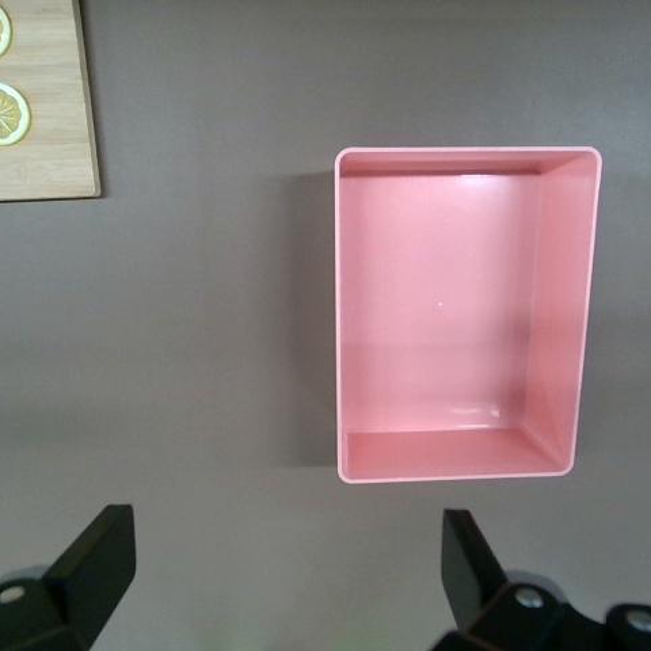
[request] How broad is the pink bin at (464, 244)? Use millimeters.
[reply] Around 255 millimeters across.
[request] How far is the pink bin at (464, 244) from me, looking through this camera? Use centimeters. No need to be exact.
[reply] 58 centimeters from the camera.
